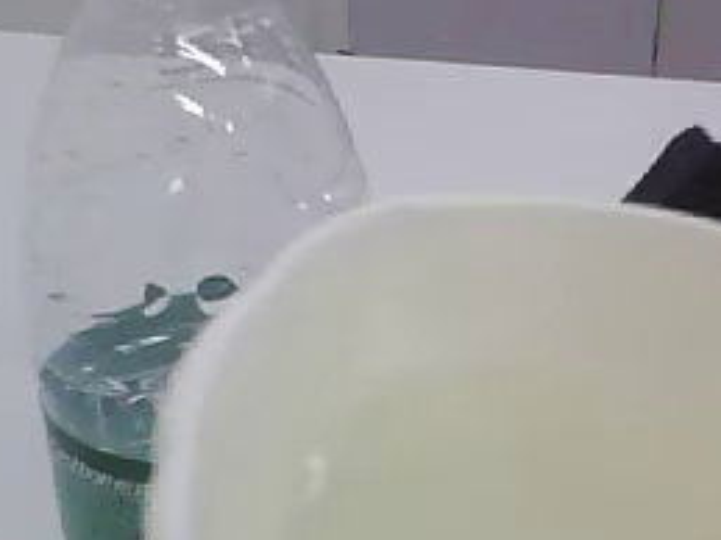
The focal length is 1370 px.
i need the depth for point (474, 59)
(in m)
1.602
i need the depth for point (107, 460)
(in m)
0.233
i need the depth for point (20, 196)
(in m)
0.474
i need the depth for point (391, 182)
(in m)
0.480
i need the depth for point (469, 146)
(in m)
0.504
